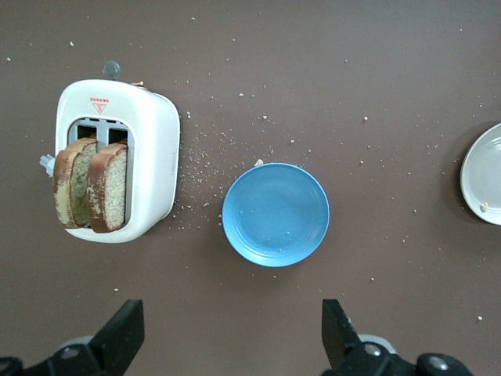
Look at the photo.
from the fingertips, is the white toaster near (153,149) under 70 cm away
Yes.
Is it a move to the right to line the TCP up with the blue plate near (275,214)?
Yes.
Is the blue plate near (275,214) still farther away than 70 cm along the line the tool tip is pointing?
No.
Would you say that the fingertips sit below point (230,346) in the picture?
No.
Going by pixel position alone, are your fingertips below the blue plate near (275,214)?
Yes.
